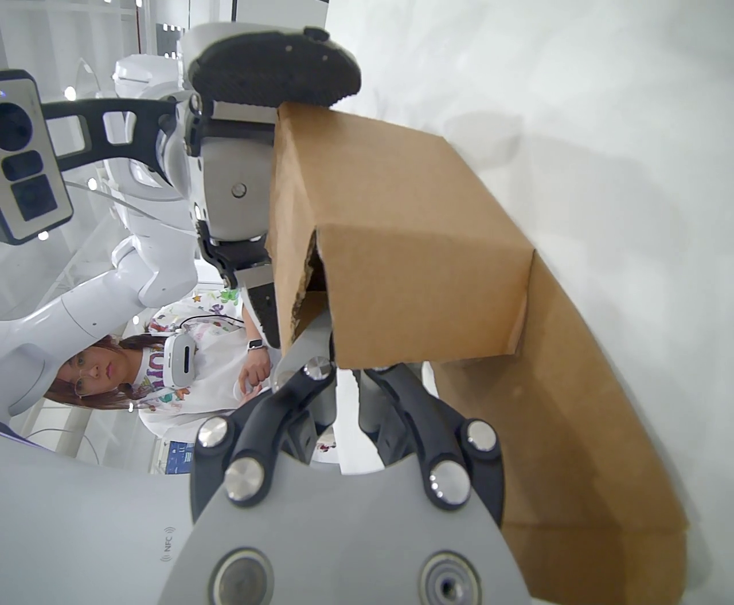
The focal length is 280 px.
1. Order the spot at (573, 289) and the spot at (105, 393) by distance to the camera: which is closest?
spot at (573, 289)
2. Tell me how far into the scene the spot at (501, 169) sits, measured from the camera. Report lengths in cm. A rough figure will do. Just the number.
11
3. How far from the camera would you say the spot at (526, 420) is? Report lengths in cm. A rough figure will do. Just the number.
9
4. Is the spot at (238, 180) nearer the camera than the spot at (382, 200), or is it the reverse?
spot at (382, 200)
5. How far does the camera sit from the spot at (139, 192)? Report lengths in cm. A rough figure will do. Just the number.
25
6. Please determine how far apart the spot at (573, 289) and the spot at (501, 169) are. Report lengths in cm. A rough figure will do. Just the number.
6
7. Can you measure the spot at (382, 200) to the spot at (238, 180)? Report lengths in cm. A rough figure will do. Just the number.
9
